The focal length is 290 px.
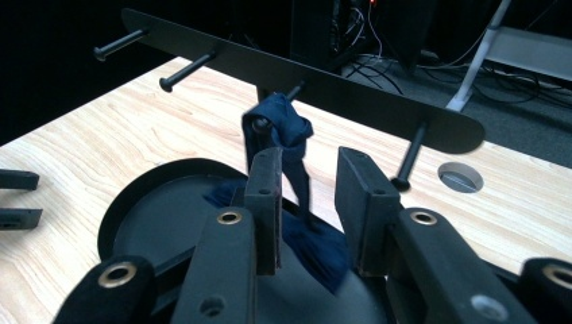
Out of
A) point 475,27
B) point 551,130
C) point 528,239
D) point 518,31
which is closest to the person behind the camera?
point 528,239

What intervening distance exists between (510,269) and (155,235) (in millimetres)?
345

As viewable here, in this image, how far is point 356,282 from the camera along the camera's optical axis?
0.263 meters

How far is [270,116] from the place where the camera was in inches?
5.31

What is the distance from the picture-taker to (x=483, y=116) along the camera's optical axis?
1.442 meters

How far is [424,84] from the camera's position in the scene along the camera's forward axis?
162.0cm

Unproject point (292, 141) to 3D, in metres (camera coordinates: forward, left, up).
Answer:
(0.128, -0.003, 0.009)

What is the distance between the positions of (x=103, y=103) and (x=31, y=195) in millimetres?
194

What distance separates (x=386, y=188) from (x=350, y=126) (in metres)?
0.353

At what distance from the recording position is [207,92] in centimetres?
49.8

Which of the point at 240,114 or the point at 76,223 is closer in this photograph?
the point at 76,223

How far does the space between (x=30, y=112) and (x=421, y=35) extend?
1.470 metres

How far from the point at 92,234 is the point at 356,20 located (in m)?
1.758

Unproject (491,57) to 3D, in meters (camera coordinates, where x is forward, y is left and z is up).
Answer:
(1.317, -0.934, 0.473)

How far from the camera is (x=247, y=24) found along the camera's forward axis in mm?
1411

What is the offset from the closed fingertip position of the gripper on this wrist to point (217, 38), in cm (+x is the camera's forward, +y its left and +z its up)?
(6.3, 4.9, 8.1)

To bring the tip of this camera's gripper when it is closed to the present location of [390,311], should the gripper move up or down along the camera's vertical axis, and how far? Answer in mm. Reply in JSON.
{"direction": "down", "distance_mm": 117}

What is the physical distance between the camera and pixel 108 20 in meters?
0.841

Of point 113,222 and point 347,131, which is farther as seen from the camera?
point 347,131

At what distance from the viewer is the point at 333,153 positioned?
1.255ft

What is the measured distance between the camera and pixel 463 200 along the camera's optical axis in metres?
0.323

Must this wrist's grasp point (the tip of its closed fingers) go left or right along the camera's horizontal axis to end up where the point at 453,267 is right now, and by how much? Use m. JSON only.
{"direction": "right", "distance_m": 0.022}

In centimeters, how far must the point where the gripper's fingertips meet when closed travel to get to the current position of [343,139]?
29.9

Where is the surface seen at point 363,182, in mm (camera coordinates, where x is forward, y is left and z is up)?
(80, -21, -6)

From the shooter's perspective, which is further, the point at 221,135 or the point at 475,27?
the point at 475,27

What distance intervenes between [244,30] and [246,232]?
150.7 centimetres

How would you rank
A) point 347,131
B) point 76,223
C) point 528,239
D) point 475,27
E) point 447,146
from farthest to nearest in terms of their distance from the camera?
point 475,27 > point 347,131 > point 76,223 > point 528,239 > point 447,146
